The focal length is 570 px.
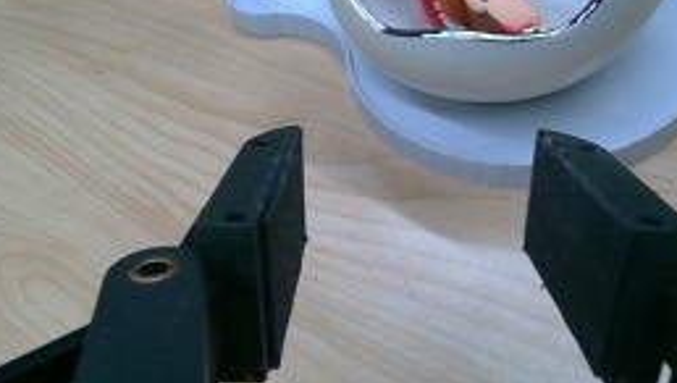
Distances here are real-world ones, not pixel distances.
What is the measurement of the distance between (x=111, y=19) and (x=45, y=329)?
21.0 cm

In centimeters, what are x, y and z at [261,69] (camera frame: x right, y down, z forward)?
(-4.1, -6.6, 30.6)

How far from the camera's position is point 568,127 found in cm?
22.4

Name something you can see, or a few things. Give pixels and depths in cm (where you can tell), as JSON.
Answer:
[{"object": "white stand", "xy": [552, 121]}, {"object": "glossy white bowl", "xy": [499, 59], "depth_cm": 18.5}]

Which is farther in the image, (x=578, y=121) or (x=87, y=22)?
(x=87, y=22)

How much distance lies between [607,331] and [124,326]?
0.204 feet

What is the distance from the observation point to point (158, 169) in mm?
279

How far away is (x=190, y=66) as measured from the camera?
1.051 ft

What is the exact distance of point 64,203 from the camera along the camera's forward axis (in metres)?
0.280

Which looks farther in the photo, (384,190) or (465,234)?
(384,190)

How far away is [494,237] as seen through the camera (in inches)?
8.60

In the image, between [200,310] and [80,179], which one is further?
[80,179]

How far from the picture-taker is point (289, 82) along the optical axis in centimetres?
29.5

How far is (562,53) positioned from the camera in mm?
184

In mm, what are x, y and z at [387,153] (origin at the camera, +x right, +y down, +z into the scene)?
(22, -17, 254)

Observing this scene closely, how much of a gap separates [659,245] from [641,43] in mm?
207

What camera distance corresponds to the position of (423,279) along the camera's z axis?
21.5cm

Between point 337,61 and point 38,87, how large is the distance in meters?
0.180
